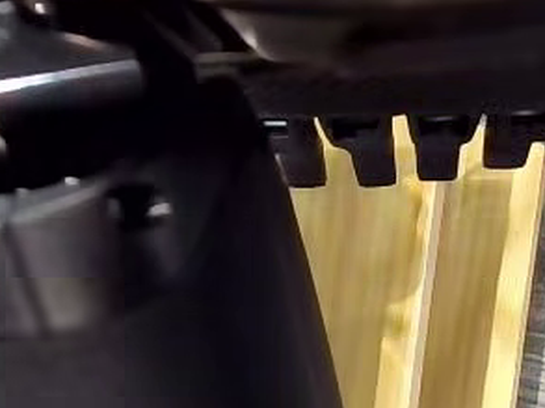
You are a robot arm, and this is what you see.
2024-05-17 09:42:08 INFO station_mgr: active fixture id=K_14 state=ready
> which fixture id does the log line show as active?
K_14
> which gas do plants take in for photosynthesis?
Carbon dioxide
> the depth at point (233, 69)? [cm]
6.3 centimeters.
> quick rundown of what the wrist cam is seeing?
Dark, glossy black parts fill the left side and top of the frame, with a row of blunt black teeth hanging along the upper right. Behind them is a pale yellow wooden surface with visible grain and lengthwise seams. A bit of grey shows at the lower right edge.
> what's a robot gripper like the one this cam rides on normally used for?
It's used for grasping and moving objects.
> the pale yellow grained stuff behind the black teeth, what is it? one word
Wood
